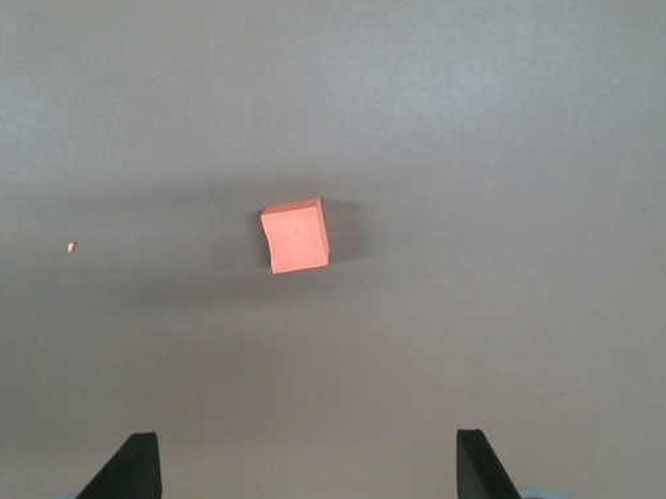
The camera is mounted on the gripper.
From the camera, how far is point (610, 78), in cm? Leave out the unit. 52.0
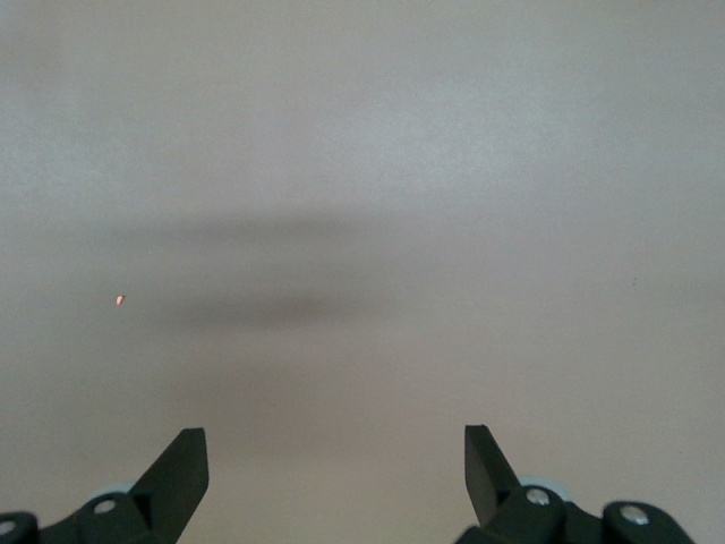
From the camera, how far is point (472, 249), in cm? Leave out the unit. 53.9
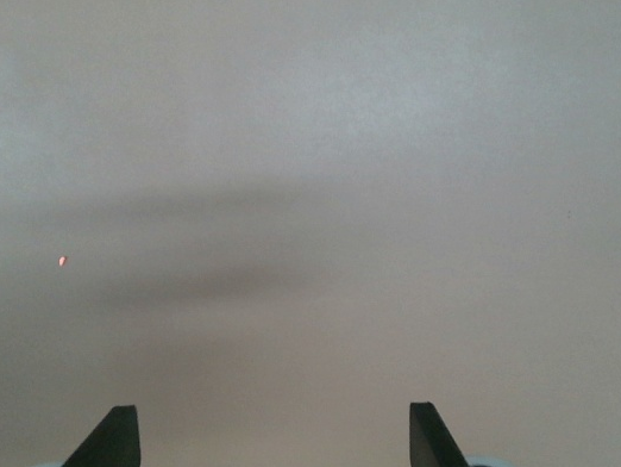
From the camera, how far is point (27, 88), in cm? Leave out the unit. 54.9
